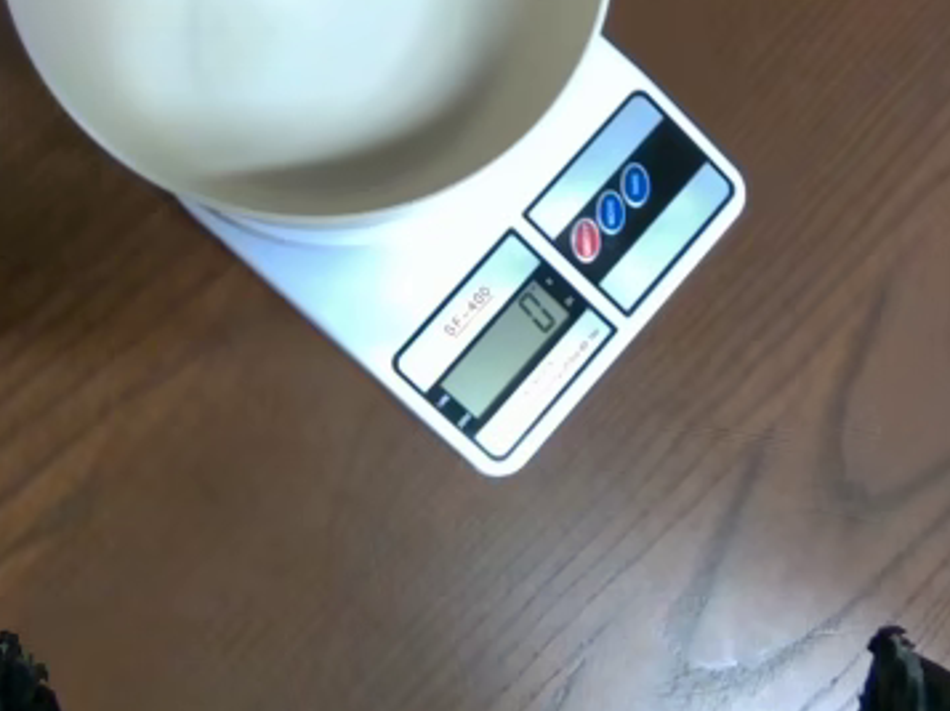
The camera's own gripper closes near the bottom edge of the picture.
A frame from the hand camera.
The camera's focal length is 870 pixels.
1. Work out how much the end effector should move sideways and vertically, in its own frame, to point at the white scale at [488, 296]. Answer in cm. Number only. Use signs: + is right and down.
1.1, 3.5
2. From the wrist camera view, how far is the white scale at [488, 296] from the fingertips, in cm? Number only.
23.1
